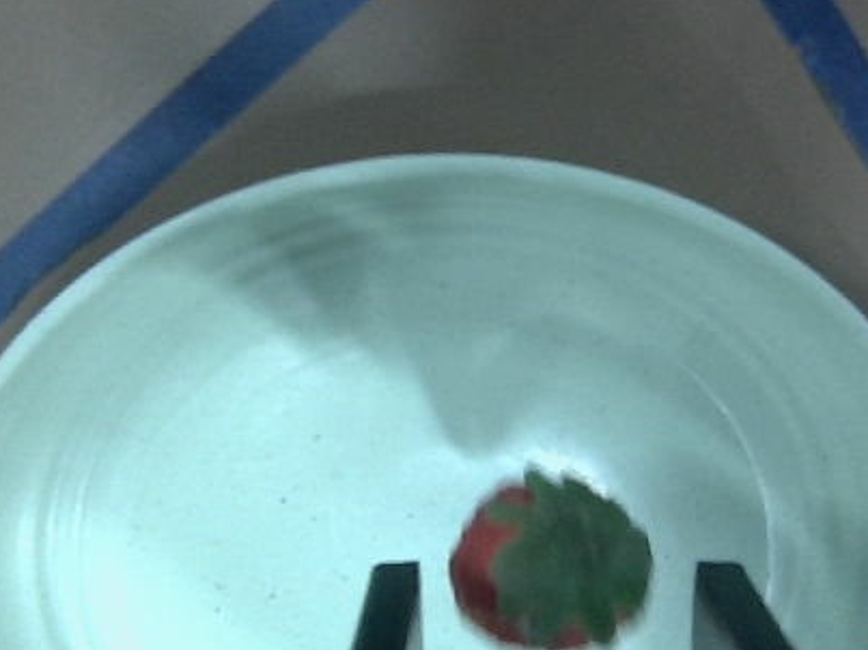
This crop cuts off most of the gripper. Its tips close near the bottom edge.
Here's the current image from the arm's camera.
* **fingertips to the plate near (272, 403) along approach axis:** 3.5 cm
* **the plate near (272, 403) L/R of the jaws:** left
